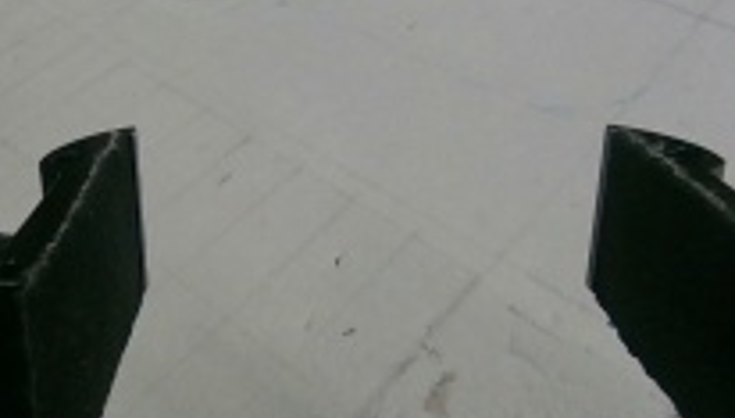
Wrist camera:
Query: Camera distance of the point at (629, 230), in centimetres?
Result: 9.8 centimetres
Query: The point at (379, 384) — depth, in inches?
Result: 6.9 inches
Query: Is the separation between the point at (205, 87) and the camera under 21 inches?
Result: yes
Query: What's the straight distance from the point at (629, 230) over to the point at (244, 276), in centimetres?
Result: 11.4 centimetres
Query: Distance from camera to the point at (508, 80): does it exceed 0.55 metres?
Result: no
